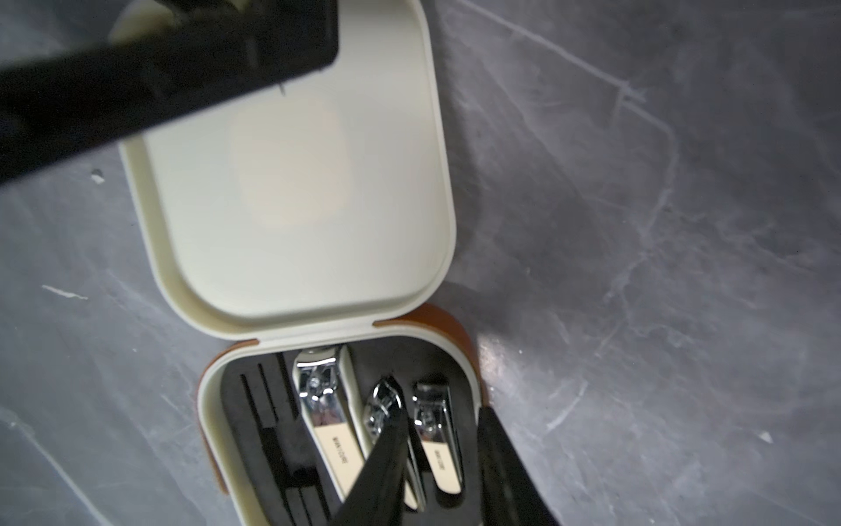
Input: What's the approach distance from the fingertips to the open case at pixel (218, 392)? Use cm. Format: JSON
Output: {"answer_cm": 1.8}
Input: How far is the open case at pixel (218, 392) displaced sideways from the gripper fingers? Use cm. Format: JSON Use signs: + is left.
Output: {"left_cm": 8.2}
